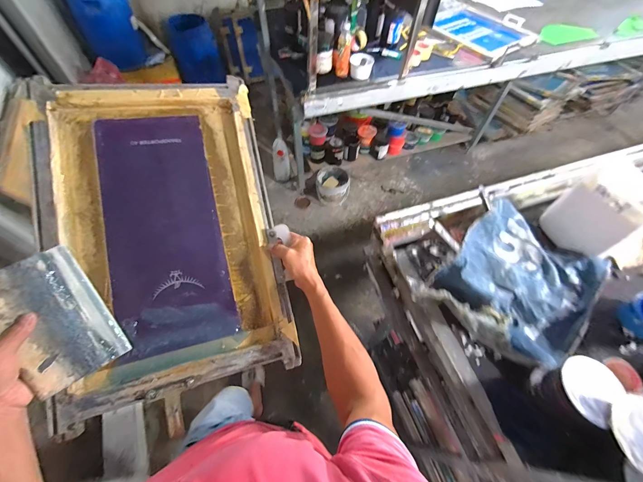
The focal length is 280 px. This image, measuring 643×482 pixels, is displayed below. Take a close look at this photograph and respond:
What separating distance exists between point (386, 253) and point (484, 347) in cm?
34.7

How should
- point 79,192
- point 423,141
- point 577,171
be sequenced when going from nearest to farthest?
point 79,192 → point 577,171 → point 423,141

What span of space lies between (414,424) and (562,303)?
27.30 inches

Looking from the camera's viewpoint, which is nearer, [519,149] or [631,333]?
[631,333]

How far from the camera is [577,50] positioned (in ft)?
4.762

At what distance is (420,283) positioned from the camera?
0.773 meters

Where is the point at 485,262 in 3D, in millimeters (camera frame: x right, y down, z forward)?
(428, 56, 725)

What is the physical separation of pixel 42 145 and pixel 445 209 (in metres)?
0.980

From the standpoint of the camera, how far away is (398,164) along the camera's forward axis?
2047 millimetres

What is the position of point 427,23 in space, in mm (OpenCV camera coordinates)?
(421, -860, 1100)

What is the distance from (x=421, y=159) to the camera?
211.0cm

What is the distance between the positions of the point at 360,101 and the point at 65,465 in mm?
1748

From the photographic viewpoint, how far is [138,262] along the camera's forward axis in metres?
0.533

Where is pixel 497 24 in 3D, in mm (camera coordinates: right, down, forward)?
(1006, -1238, 1585)

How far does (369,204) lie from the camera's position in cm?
190.1

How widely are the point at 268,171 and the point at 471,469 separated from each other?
1805mm

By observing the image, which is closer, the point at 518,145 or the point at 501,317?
the point at 501,317

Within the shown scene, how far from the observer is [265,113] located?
8.119 ft

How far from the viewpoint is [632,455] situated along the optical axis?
44.3cm

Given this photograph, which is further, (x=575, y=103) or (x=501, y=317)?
(x=575, y=103)

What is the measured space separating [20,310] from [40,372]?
90 millimetres

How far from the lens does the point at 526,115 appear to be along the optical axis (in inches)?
74.23

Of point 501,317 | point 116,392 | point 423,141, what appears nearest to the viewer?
point 116,392
